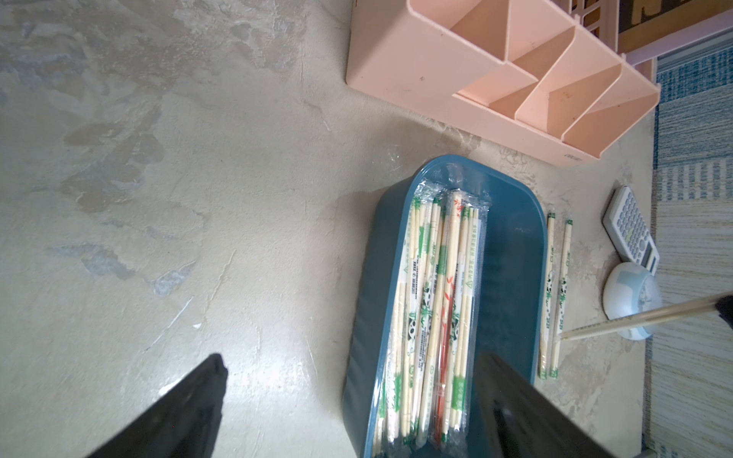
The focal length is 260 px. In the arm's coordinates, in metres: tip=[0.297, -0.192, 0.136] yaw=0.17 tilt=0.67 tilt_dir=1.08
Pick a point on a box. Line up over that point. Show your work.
Box: at (511, 245)
Spot straight below the gripper: (289, 298)
Error right in the picture ~ 0.209 m
Error up in the picture ~ 0.035 m
Picture right, in the arm's axes = (cos(yaw), sin(yaw)) = (cos(0.17), sin(0.17)) = (0.986, 0.169)
Picture up, in the arm's axes = (-sin(yaw), cos(yaw)) = (-0.169, 0.986)
Move = error right * picture right + error up * picture up = 0.209 * (0.986, 0.169) + 0.035 * (-0.169, 0.986) = (0.200, 0.070) m
Goal = tip + move = (0.297, -0.192) + (0.200, 0.070) = (0.497, -0.122) m
Length of the move = sqrt(0.200**2 + 0.070**2) = 0.212 m
Lined up to begin with (within 0.02 m)? 0.212 >= 0.02, so no
